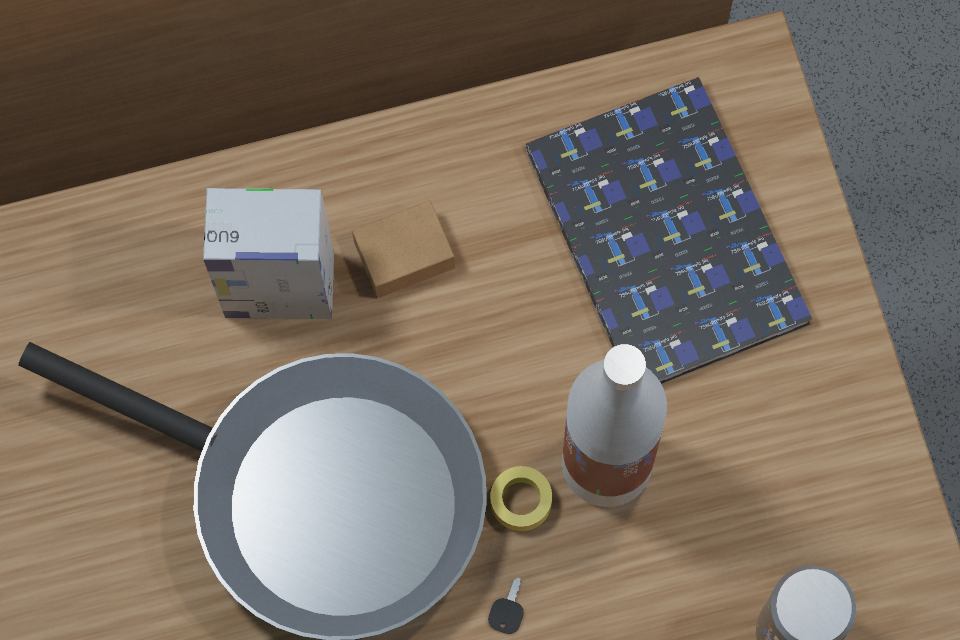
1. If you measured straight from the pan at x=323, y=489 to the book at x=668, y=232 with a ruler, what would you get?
around 1.2 ft
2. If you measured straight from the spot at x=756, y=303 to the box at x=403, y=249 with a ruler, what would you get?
around 1.0 ft
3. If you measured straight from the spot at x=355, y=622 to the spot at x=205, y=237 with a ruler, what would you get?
around 1.1 ft
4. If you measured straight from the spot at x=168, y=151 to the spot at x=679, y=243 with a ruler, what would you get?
around 1.9 ft
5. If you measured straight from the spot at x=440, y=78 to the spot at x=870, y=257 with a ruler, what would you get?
around 2.9 ft
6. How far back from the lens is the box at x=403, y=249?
around 6.7 ft
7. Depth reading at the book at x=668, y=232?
around 6.8 ft
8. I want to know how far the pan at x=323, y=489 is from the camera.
around 6.6 ft
